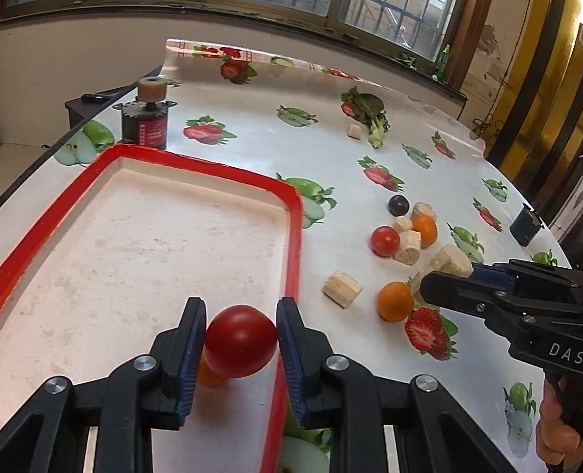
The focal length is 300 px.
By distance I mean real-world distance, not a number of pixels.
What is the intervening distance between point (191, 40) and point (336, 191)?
1.17 metres

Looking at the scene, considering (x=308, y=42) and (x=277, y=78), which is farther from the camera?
(x=308, y=42)

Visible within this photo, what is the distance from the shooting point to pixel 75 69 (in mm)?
1056

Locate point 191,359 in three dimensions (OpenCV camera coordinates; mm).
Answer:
(-31, 40, 87)

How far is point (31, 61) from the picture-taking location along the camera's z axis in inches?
36.93

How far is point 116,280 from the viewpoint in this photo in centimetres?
19.7

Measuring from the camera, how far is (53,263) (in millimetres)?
183

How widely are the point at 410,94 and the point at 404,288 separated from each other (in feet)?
4.50

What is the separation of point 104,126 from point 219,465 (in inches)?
15.00

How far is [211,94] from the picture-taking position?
0.50 metres

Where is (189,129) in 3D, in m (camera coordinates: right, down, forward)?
(-0.141, -0.152, 0.388)

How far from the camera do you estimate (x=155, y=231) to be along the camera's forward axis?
0.793 feet

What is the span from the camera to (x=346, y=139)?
0.52 metres

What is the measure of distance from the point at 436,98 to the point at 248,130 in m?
1.31

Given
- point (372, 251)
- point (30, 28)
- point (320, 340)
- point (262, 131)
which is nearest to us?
point (320, 340)

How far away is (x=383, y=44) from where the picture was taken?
119.4cm

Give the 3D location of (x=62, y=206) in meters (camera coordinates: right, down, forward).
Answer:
(-0.192, -0.025, 0.200)

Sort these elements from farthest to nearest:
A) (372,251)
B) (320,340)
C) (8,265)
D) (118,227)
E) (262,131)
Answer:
(262,131) → (372,251) → (118,227) → (8,265) → (320,340)

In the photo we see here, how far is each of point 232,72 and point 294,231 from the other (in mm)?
447

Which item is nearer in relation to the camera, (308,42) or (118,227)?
(118,227)

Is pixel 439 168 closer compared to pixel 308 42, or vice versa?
pixel 439 168

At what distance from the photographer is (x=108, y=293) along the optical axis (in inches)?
7.36
